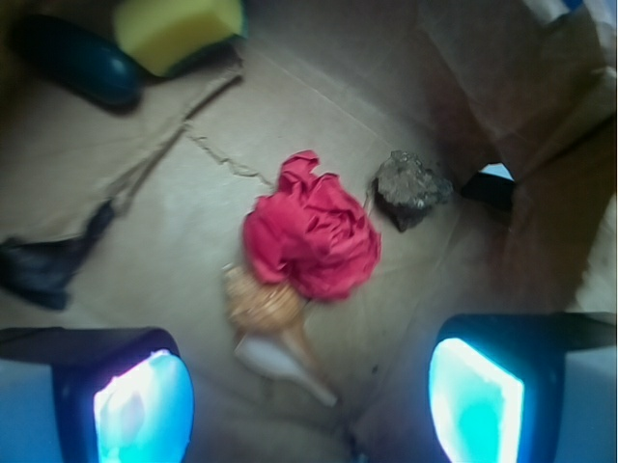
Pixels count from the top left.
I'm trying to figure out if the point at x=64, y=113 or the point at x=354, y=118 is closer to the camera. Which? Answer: point at x=64, y=113
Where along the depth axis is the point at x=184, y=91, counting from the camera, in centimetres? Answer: 15.4
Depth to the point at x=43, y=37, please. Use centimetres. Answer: 12.9
